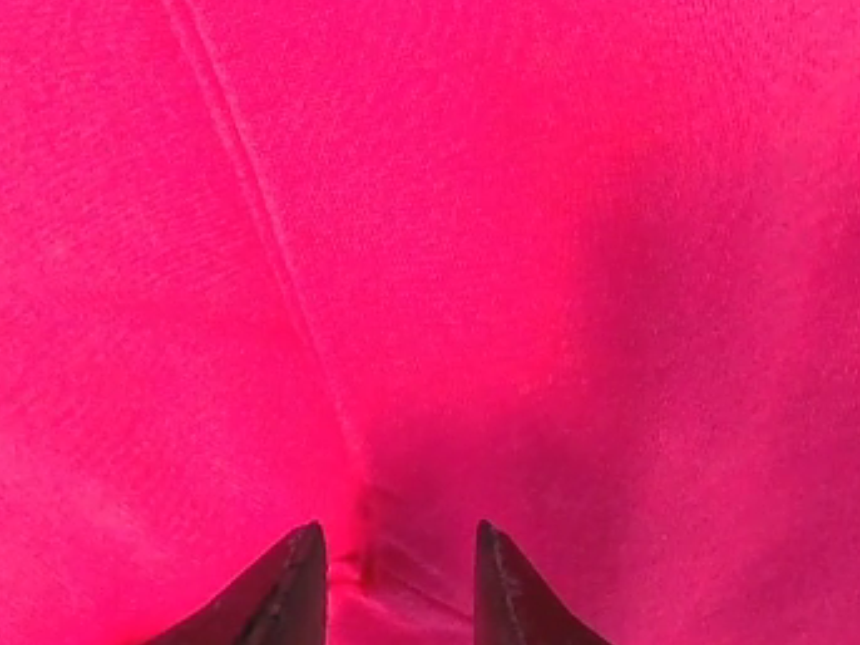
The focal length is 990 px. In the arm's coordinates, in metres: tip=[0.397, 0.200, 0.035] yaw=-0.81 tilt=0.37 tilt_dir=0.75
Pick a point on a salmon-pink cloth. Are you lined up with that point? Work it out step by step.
Salmon-pink cloth: at (114, 207)
Going straight down, the gripper lands at: (399, 494)
Offset right in the picture ≈ -0.039 m
Offset up in the picture ≈ 0.049 m
Picture right, in the arm's axes = (cos(yaw), sin(yaw)) = (cos(-0.81), sin(-0.81)) = (0.689, -0.724)
Picture up, in the arm's axes = (-sin(yaw), cos(yaw)) = (0.724, 0.689)
Move = offset right · picture right + offset up · picture up = -0.039 · (0.689, -0.724) + 0.049 · (0.724, 0.689) = (0.009, 0.062) m
Target = tip + move = (0.397, 0.200) + (0.009, 0.062) = (0.406, 0.262) m
Length of the move = √(0.009² + 0.062²) = 0.063 m
Lined up (within 0.02 m)? 0.063 ≥ 0.02, so no
